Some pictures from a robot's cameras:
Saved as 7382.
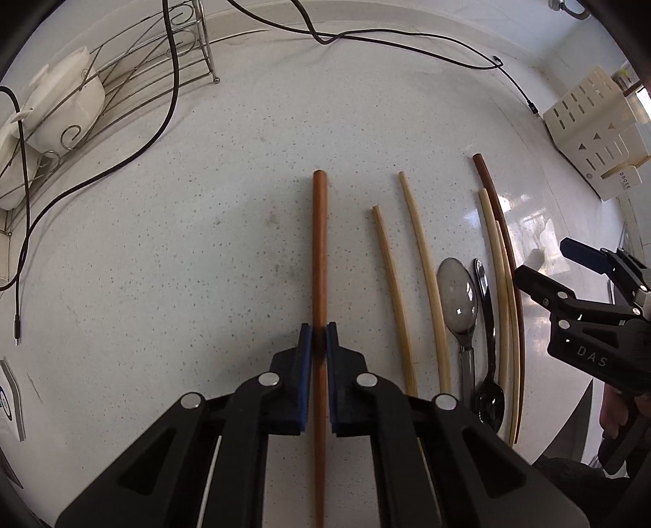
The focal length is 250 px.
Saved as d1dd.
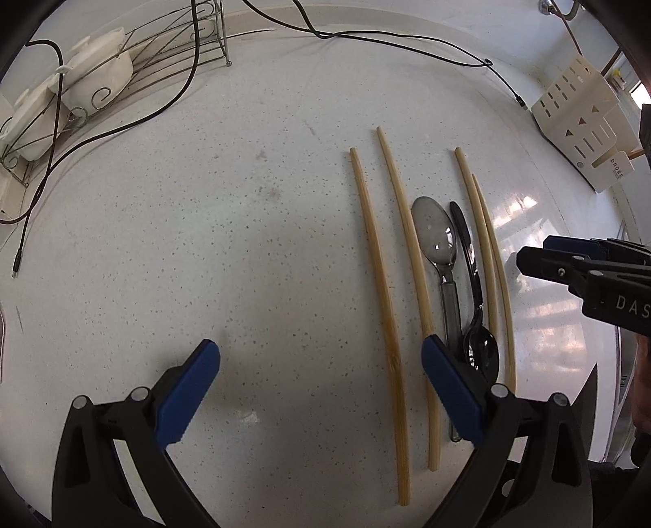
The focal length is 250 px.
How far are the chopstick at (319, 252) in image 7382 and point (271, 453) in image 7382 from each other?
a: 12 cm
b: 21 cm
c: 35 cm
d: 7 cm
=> a
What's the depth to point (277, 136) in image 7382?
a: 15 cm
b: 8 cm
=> a
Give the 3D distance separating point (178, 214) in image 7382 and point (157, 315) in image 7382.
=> 6 cm
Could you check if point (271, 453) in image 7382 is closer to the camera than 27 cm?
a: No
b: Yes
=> b
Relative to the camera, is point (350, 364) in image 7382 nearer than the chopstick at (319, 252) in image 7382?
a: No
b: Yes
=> b
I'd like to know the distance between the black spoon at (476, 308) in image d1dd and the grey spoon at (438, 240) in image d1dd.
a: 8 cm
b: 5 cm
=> b
